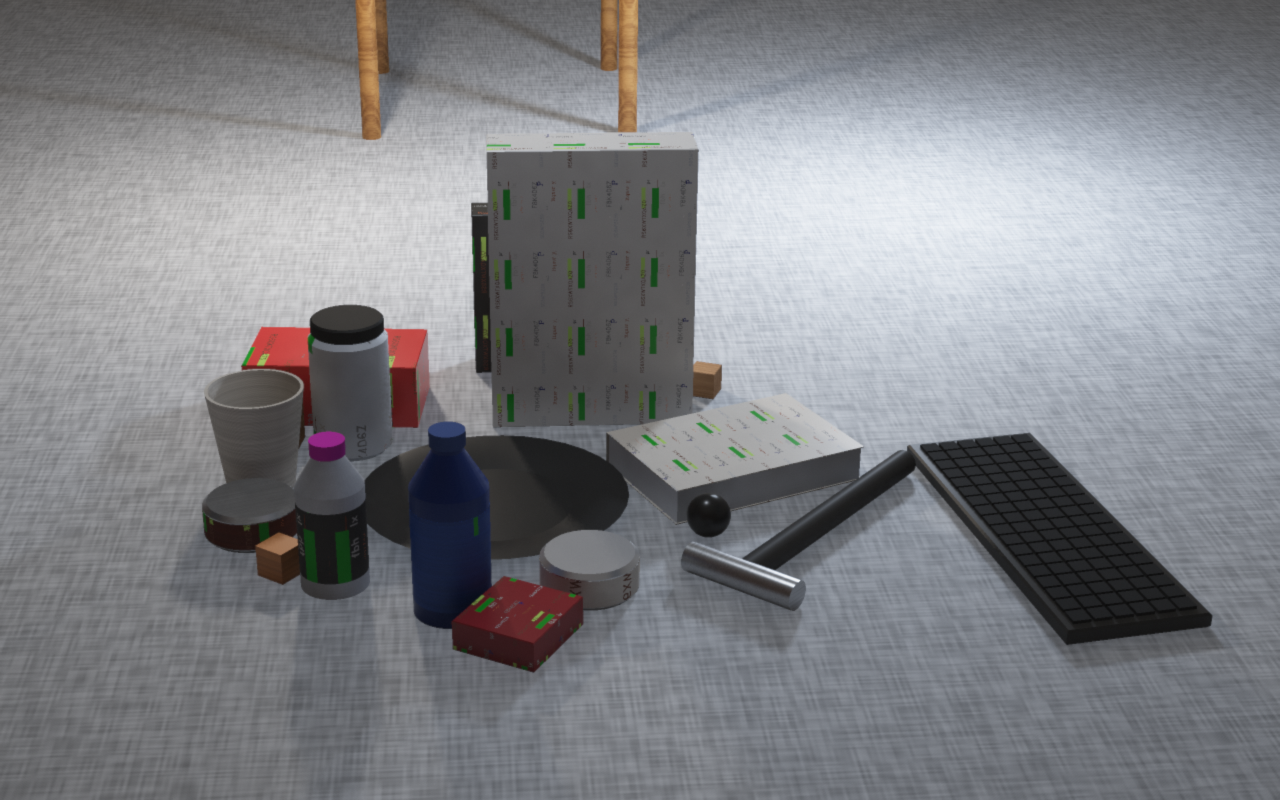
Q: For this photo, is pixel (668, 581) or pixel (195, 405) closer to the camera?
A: Pixel (668, 581), I think.
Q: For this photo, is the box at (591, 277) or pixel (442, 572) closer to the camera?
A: Pixel (442, 572), I think.
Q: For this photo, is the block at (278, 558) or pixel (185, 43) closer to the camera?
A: The block at (278, 558), I think.
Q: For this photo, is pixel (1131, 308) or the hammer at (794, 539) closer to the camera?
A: The hammer at (794, 539), I think.
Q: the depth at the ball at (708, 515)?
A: It's about 1.69 m away.
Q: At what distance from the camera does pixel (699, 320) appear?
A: About 2.18 m from the camera.
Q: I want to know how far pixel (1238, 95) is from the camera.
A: 3.09 m.
